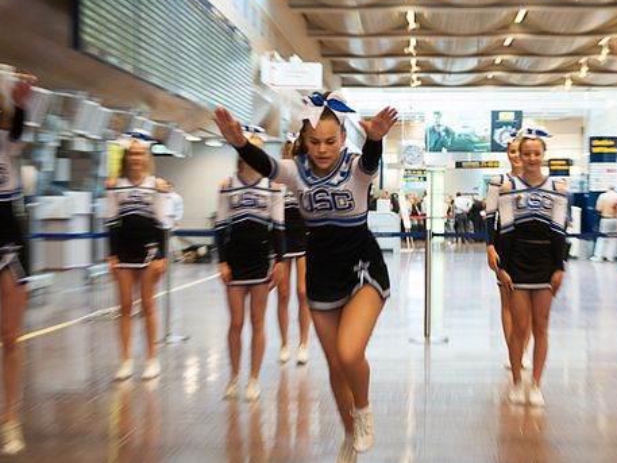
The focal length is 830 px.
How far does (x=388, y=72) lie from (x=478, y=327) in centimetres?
2847

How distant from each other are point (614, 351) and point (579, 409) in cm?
263

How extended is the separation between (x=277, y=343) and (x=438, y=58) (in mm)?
26061

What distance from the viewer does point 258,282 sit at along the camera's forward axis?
6141 mm

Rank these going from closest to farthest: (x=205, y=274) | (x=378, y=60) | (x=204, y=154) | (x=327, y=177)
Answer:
(x=327, y=177)
(x=205, y=274)
(x=204, y=154)
(x=378, y=60)

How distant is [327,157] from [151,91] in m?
10.4

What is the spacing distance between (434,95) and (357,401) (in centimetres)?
3687

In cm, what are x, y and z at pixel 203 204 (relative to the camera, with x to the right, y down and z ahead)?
(-289, -74, 2308)

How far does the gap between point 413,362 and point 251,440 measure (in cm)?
285

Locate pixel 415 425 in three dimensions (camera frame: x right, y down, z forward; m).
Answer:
(0.68, 1.24, 5.27)

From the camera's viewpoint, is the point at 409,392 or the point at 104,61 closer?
the point at 409,392

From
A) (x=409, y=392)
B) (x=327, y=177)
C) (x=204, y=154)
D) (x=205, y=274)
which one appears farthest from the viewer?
(x=204, y=154)

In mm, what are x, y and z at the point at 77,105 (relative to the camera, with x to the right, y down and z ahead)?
(-3355, -1824, 12315)

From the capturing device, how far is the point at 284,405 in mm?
5859

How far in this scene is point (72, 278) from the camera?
14.0 metres

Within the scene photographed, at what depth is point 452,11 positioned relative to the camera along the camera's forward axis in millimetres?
24728

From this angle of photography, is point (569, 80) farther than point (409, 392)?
Yes

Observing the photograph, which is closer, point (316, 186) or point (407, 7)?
point (316, 186)

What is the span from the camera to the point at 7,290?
474 cm

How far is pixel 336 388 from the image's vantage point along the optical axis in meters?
4.24

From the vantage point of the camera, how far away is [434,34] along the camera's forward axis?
2800 centimetres

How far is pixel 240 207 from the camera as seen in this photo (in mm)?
6187

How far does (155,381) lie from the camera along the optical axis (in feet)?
22.0
